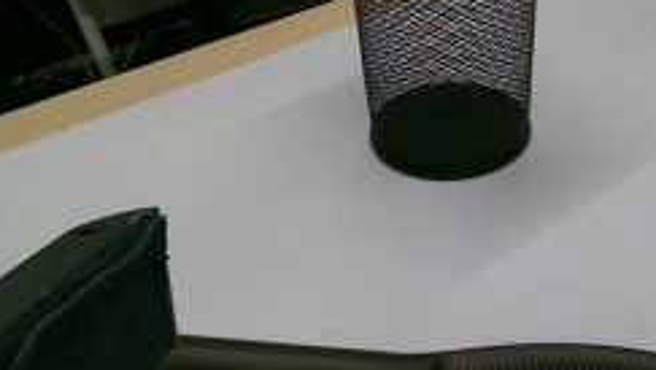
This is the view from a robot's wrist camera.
Find the distance between the spot at pixel x=514, y=109 and the camera. [millimeters] -> Depth: 262 mm.
Work out how far the spot at pixel x=85, y=101 is from the camera's viewpoint. [millimeters] -> It's 446 mm away.
what depth is the spot at pixel x=527, y=349 at
[millimeters] -> Depth: 183 mm.
If I'm looking through this camera, how far away is the spot at pixel x=20, y=249? [millimeters] -> The camera is 287 mm from the spot at pixel x=20, y=249.
